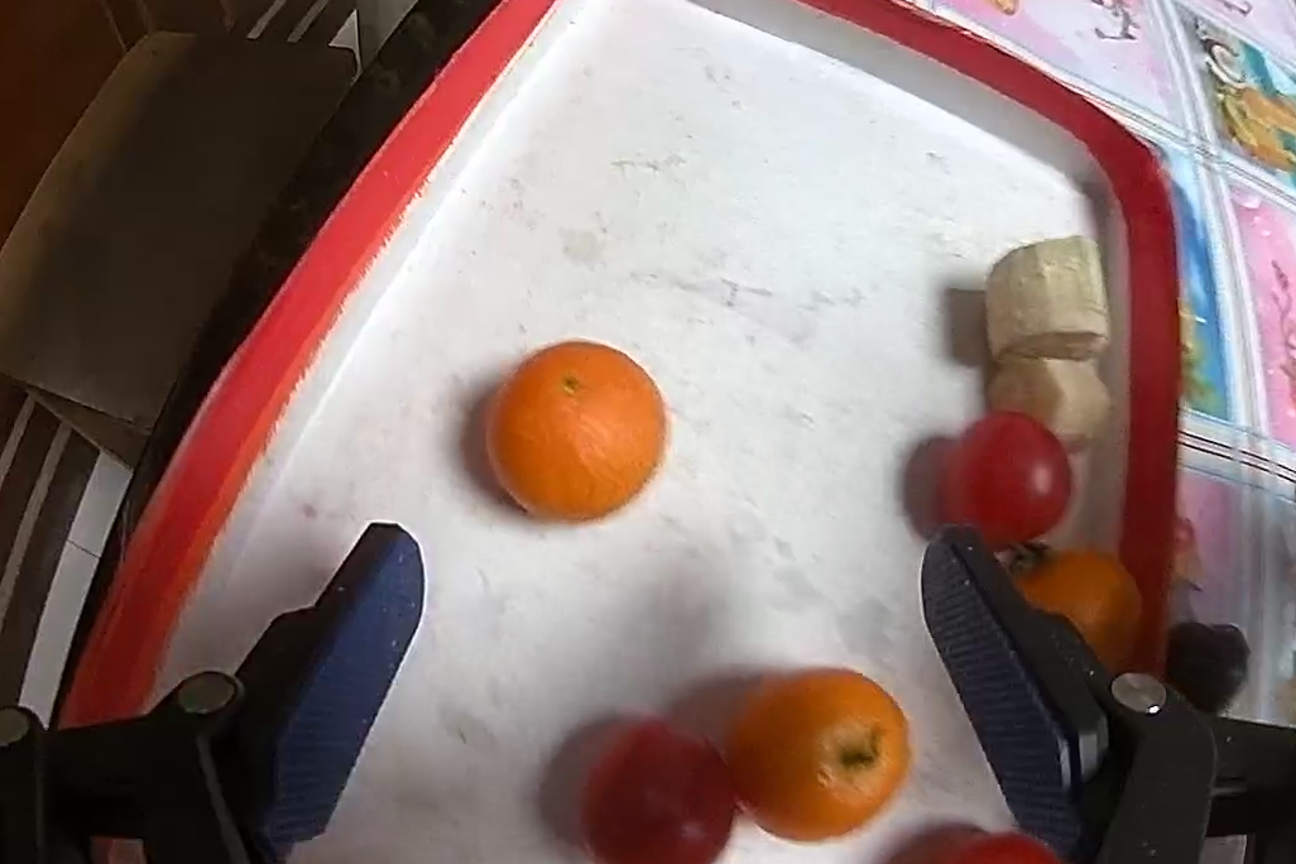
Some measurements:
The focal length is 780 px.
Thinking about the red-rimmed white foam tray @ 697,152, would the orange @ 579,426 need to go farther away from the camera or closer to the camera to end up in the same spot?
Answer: Farther.
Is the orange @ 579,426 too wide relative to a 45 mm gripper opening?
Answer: Nope.
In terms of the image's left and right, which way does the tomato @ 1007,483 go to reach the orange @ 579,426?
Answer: Left.
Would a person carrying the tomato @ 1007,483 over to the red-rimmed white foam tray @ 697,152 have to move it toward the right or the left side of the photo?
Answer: Left.
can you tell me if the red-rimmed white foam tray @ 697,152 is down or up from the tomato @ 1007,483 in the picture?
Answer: Up.
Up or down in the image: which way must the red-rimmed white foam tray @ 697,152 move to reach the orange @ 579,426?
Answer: Down.
